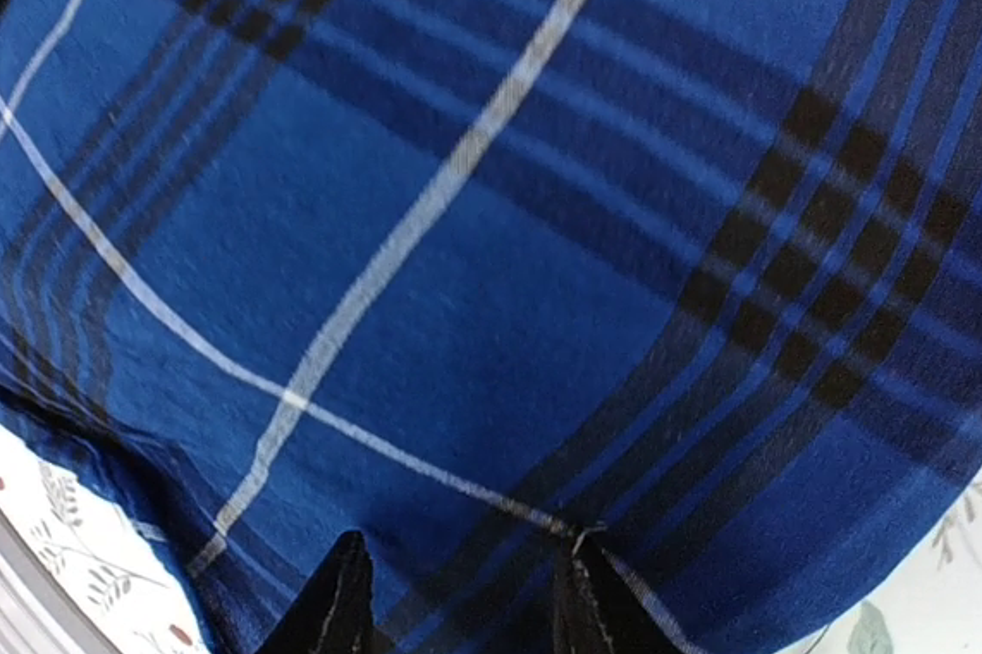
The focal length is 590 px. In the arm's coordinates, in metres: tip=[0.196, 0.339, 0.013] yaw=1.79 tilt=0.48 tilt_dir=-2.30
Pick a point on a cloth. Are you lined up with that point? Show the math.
Cloth: pixel (472, 205)
Going straight down, the gripper lands at: (461, 553)
Error right in the picture ≈ 0.004 m
Error up in the picture ≈ 0.060 m
Picture right, in the arm's axes = (cos(yaw), sin(yaw)) = (cos(1.79), sin(1.79)) = (-0.217, 0.976)
Picture up, in the arm's axes = (-sin(yaw), cos(yaw)) = (-0.976, -0.217)
Move = error right · picture right + error up · picture up = 0.004 · (-0.217, 0.976) + 0.060 · (-0.976, -0.217) = (-0.059, -0.009) m
Target = tip + move = (0.196, 0.339) + (-0.059, -0.009) = (0.137, 0.330) m
Length of the move = √((-0.059)² + (-0.009)²) = 0.060 m
Lined up (within 0.02 m)? 0.060 ≥ 0.02, so no
